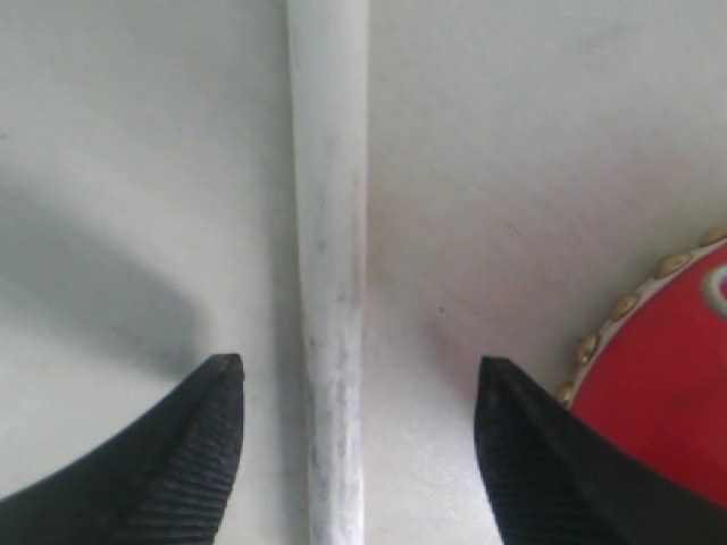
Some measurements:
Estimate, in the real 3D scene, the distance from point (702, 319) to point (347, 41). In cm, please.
8.6 cm or so.
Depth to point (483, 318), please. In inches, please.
Somewhere near 5.4 in.
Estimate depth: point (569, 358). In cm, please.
15.0 cm or so.
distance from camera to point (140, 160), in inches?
Roughly 4.1 in from the viewpoint.
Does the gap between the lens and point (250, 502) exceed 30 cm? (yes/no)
No
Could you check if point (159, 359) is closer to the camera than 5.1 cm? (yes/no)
No
